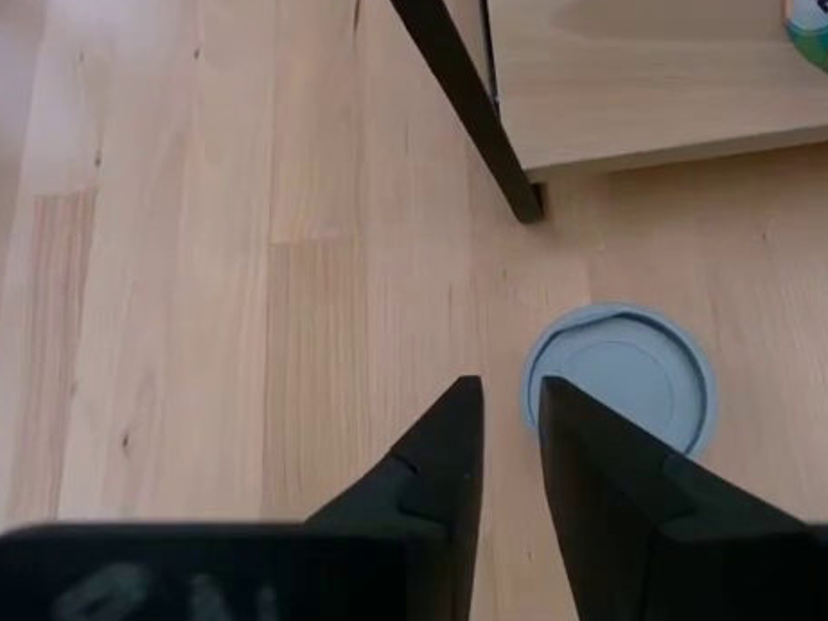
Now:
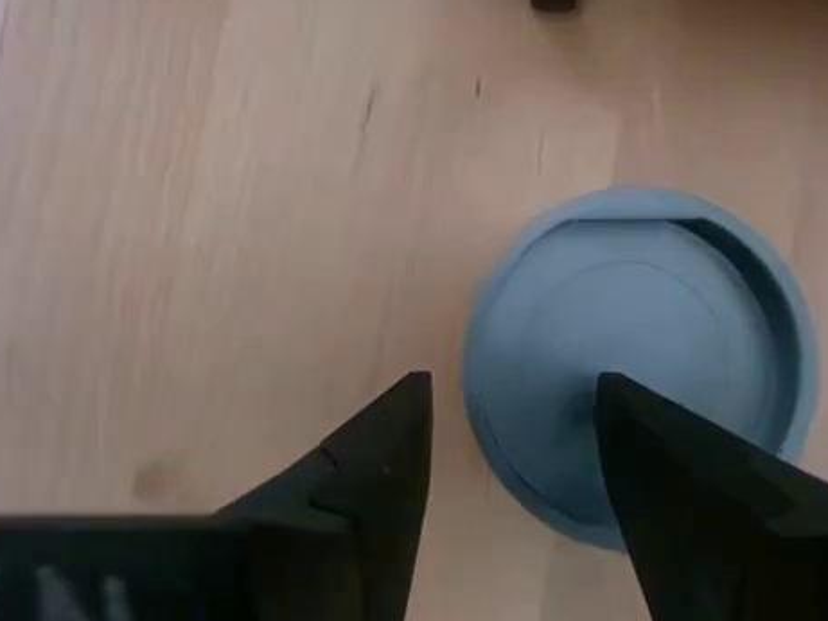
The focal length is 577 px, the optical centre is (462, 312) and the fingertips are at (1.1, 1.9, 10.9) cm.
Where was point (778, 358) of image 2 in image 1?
[698, 382]
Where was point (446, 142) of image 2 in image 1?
[494, 306]
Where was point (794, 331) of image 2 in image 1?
[699, 366]
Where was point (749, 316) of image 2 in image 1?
[679, 359]
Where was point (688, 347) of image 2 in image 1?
[643, 382]
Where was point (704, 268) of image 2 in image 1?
[647, 338]
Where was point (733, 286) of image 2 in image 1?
[666, 344]
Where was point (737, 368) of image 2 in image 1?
[678, 390]
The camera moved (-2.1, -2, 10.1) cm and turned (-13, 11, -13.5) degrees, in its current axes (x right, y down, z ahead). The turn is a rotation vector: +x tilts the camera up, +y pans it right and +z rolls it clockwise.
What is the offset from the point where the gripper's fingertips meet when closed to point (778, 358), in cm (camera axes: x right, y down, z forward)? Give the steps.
Same point in image 1: (698, 382)
Lens distortion: small
Without the rotation = (698, 382) rotated by (13, -11, 13.5) degrees = (569, 288)
Shift in x = 569 - 778 = -209 px
Pixels from centre = 569 - 462 = 107 px
Depth = (focal length * move right - pixels from centre * move ahead) / shift = (577 * (-2.1) - 107 * 10.1) / (-209) = (-1211.7 - 1080.7) / (-209) = -2292.4 / (-209) = 11.0 cm
Right of the camera = (x - centre x) * depth / focal length = (778 - 462) * 11.0 / 577 = 6.0 cm
Down from the camera = (y - centre y) * depth / focal length = (358 - 312) * 11.0 / 577 = 0.9 cm
From the fingertips = (right, down, depth) - fingertips = (6.0, 0.9, 11.0) - (1.1, 1.9, 10.9) = (4.9, -1.0, 0.1) cm
Between the fingers? no
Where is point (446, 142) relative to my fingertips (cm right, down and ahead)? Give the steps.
Same point in image 1: (494, 306)
Lens distortion: small
Without the rotation = (494, 306) rotated by (13, -11, 13.5) degrees = (399, 167)
Shift in x = 399 - 446 = -47 px
Pixels from centre = 399 - 462 = -63 px
Depth = (focal length * move right - pixels from centre * move ahead) / shift = (577 * (-2.1) - (-63) * 10.1) / (-47) = (-1211.7 - (-636.3)) / (-47) = -575.4 / (-47) = 12.2 cm
Right of the camera = (x - centre x) * depth / focal length = (446 - 462) * 12.2 / 577 = -0.3 cm
Down from the camera = (y - centre y) * depth / focal length = (142 - 312) * 12.2 / 577 = -3.6 cm
From the fingertips = (right, down, depth) - fingertips = (-0.3, -3.6, 12.2) - (1.1, 1.9, 10.9) = (-1.4, -5.5, 1.3) cm
Between the fingers? no
